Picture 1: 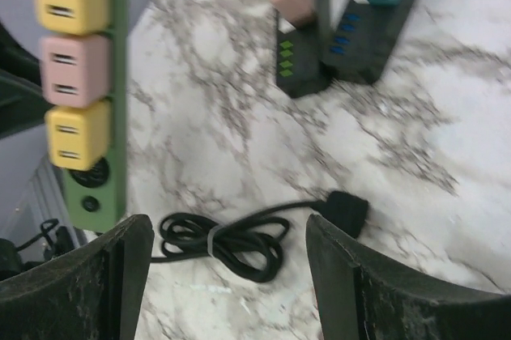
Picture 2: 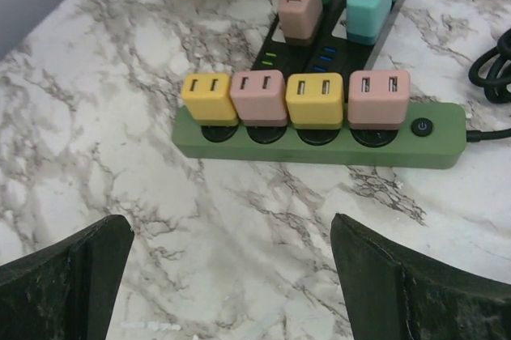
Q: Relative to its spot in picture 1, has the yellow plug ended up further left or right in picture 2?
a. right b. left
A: a
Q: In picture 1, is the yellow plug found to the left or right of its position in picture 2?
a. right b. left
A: b
